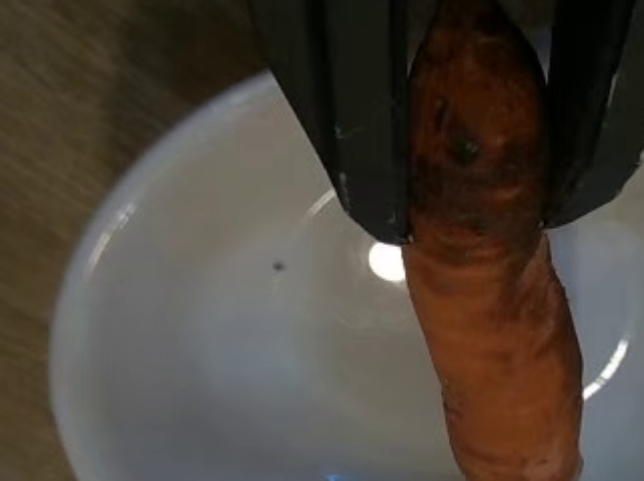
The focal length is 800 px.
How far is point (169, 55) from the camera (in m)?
0.160
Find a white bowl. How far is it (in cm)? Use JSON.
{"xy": [247, 403], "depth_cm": 19.8}
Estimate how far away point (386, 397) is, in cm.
20.4
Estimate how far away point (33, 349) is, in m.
0.201
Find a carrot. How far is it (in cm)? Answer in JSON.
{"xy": [488, 295], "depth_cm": 11.4}
